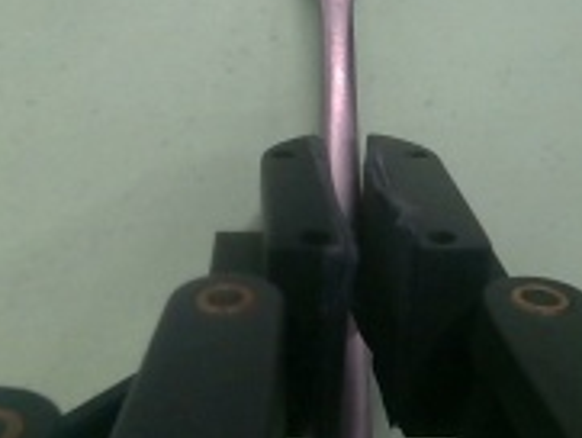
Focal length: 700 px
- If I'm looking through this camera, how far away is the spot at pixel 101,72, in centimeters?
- 11.2 centimeters
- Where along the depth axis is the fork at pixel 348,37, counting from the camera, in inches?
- 4.6 inches
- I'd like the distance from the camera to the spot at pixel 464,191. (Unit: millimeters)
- 121 millimeters
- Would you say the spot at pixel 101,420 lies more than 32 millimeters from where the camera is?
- yes
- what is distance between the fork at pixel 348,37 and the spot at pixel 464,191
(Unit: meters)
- 0.033 meters
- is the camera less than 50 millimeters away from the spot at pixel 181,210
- no
